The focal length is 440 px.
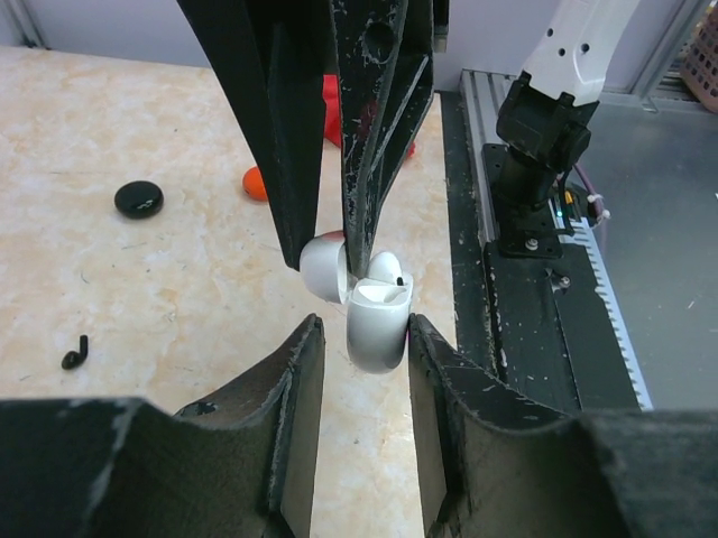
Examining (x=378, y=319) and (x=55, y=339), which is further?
(x=55, y=339)

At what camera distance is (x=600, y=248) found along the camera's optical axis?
0.498 m

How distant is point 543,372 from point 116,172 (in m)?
0.515

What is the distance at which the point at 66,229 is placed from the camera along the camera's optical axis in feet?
1.494

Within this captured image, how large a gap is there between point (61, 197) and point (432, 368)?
0.530 metres

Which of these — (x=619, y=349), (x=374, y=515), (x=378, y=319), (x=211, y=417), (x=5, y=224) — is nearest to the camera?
(x=211, y=417)

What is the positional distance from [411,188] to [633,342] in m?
0.290

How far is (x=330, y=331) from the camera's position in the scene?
15.96 inches

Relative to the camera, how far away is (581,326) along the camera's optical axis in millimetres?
422

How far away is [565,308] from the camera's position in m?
0.434

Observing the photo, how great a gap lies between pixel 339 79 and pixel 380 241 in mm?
366

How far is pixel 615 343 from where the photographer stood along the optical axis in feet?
1.352

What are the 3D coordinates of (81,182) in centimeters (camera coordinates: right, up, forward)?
(-32.7, 10.1, 50.1)

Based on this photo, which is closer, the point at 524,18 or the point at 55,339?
the point at 55,339

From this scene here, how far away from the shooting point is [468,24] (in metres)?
0.678

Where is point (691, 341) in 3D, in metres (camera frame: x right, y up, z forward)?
(0.320, -0.070, 0.424)

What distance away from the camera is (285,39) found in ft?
0.428

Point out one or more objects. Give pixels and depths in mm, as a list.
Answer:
- white charging case (377,327): 134 mm
- black round case (139,198): 465 mm
